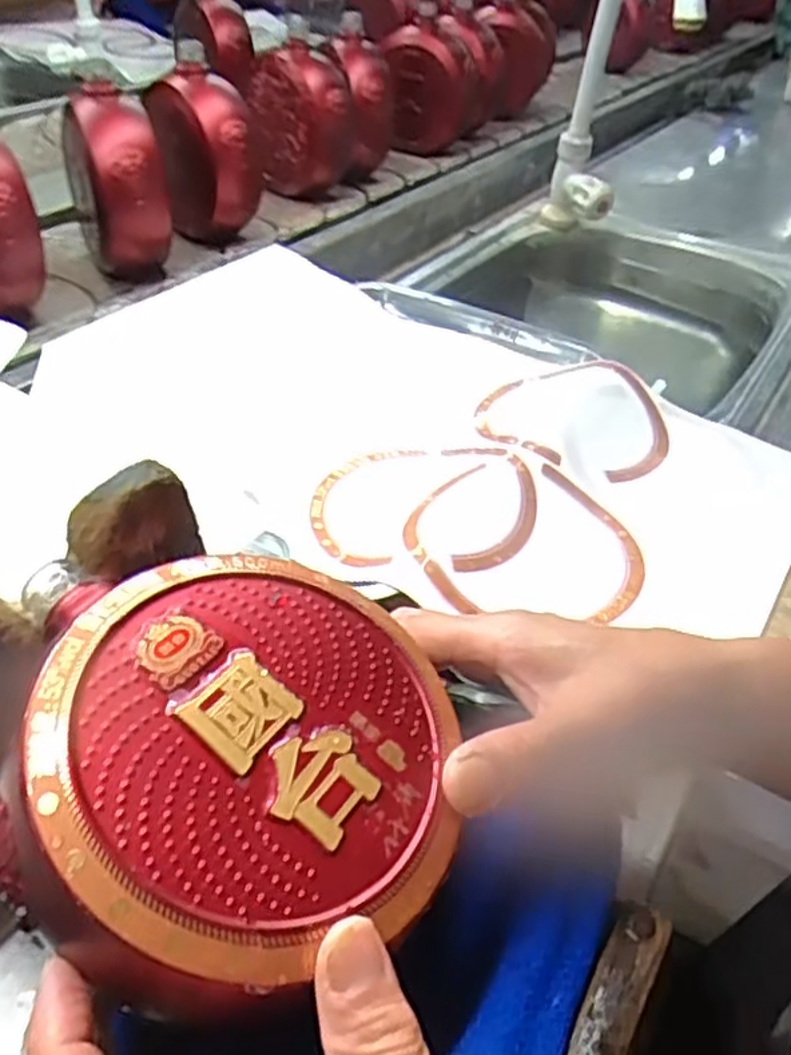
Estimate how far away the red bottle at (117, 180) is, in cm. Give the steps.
Endpoints: (93, 81), (143, 281)
Actual size ≈ 17.7 cm
Size in the image = √((143 − 93)² + (281 − 81)²) = 206 px
Focal length ≈ 810 px
Distance from the camera = focal length × actual size ÷ size in the image = 810 × 17.7 ÷ 206 = 69.6 cm
